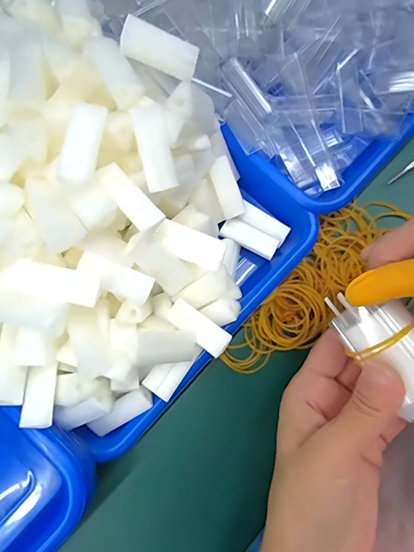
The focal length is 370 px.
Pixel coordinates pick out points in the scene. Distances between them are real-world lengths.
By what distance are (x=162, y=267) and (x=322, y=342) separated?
4.36 inches

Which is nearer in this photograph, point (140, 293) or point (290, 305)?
point (140, 293)

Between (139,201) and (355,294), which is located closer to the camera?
(355,294)

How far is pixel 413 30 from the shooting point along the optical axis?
0.299 metres

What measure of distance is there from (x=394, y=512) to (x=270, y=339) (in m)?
0.130

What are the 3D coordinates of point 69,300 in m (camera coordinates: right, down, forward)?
(-0.074, 0.013, 0.198)

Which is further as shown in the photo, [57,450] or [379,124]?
[379,124]

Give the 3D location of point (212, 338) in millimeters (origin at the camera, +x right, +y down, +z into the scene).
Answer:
(4, 42, 244)

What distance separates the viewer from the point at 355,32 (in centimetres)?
29.9

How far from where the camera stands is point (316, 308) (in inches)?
11.05

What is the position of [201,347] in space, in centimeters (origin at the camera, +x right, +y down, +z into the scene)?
(-0.4, 4.8, 24.5)

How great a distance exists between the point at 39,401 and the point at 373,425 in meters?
0.181

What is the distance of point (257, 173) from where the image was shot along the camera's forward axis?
29.1cm

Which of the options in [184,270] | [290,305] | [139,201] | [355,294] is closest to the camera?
[355,294]

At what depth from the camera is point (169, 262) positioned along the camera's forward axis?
0.237m

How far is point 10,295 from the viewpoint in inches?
7.74

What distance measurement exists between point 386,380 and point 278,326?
4.65 inches

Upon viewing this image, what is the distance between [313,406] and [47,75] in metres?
0.236

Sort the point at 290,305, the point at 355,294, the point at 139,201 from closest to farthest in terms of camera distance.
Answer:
the point at 355,294 → the point at 139,201 → the point at 290,305

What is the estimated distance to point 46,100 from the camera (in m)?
0.199

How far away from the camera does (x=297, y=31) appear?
1.005 feet

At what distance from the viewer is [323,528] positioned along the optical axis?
17.6 centimetres

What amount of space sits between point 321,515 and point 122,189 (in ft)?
0.645
